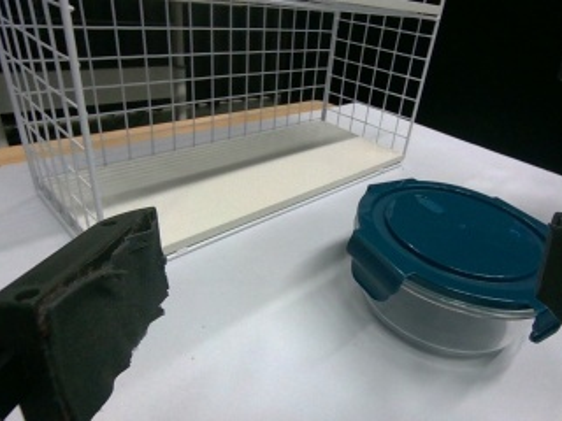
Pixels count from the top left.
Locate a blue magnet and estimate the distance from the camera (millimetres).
No blue magnet in view.
the depth at the dark blue clip-on lid seen at [459, 228]? Give it in millimetres.
253 millimetres.
Work out how far the spot at [364, 356] is from the camera's viewpoint. Give it in millimetres.
240 millimetres.
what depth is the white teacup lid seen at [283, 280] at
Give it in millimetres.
Not visible.
Distance of the spot at [204, 362] from camera < 100 millimetres? True or false?
False.
